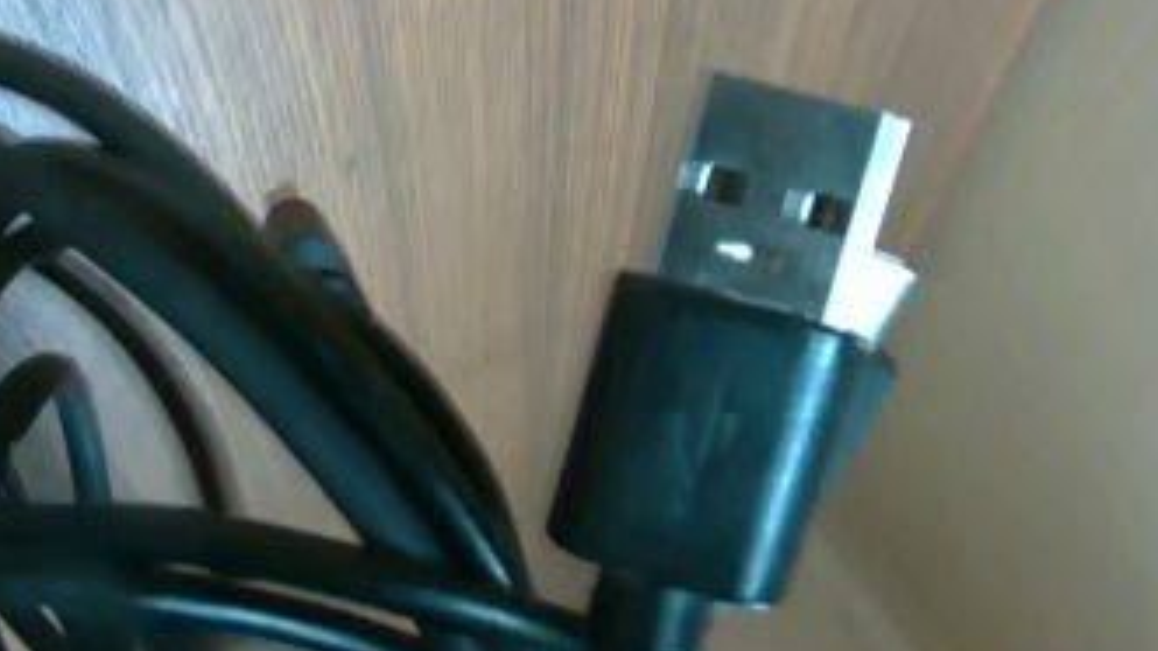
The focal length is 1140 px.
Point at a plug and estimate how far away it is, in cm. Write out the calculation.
Pixel: (743, 372)
Edges: (682, 588), (815, 98)
Size in the image = sqrt((815 - 682)**2 + (588 - 98)**2) = 508 px
True size ~ 3.8 cm
Distance from the camera = focal length * true size / size in the image = 1140 * 3.8 / 508 = 8.5 cm
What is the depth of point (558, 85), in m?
0.340
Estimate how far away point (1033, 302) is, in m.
0.630
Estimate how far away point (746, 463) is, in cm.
8.2
